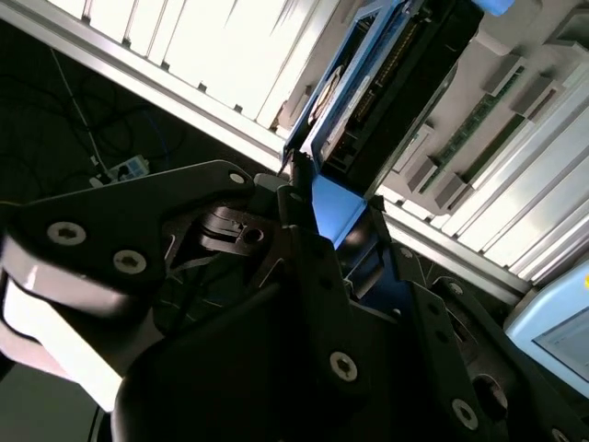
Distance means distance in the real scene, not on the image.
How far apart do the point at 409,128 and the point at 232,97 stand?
0.853ft

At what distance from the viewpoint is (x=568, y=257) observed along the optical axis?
411 mm

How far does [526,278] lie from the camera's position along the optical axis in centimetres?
43.1

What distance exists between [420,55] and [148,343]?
122 mm

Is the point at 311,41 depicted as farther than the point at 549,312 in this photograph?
No

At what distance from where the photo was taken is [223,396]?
0.194ft

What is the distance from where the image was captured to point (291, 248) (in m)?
0.092

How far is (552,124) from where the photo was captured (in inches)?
13.61

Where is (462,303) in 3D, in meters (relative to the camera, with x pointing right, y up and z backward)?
(0.052, -0.026, -0.112)

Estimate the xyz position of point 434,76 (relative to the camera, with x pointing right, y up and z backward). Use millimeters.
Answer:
(50, 50, -128)

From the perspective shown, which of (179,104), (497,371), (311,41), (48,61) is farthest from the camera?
(48,61)

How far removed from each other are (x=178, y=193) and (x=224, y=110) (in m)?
0.291

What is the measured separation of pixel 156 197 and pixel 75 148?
1.393 meters

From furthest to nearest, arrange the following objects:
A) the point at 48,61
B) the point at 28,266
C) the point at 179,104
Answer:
the point at 48,61, the point at 179,104, the point at 28,266

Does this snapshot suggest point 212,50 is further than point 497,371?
Yes

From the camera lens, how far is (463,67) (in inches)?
12.62

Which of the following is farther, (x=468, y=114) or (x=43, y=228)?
(x=468, y=114)

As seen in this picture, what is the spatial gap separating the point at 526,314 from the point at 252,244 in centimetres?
43.2

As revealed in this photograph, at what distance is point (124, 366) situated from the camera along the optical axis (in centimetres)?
6.2

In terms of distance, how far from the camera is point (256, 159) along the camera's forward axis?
15.15 inches

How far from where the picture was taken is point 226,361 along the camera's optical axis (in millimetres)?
65

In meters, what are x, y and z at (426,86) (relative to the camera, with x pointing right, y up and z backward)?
(0.048, 0.047, -0.129)

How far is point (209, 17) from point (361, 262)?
29.3cm
